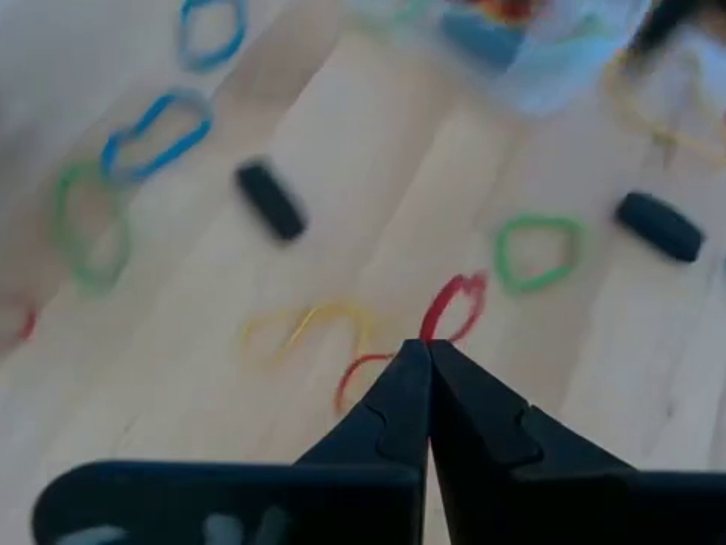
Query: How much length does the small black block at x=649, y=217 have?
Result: 5.8 centimetres
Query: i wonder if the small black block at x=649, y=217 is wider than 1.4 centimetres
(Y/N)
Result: Y
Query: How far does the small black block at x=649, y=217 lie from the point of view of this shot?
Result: 32.1 centimetres
